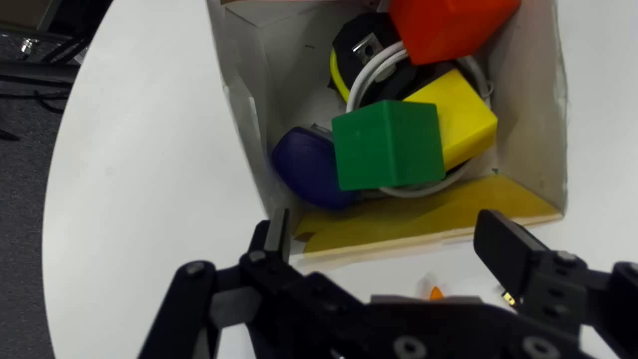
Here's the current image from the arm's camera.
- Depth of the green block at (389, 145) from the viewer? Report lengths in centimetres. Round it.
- ~19 cm
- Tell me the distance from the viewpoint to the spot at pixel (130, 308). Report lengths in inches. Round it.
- ~15 in
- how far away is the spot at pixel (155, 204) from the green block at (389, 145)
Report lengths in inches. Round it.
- ~10 in
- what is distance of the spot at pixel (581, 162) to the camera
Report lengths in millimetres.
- ~279 mm
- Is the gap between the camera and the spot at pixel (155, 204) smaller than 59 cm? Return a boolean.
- true
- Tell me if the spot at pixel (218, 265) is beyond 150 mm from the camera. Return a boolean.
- true
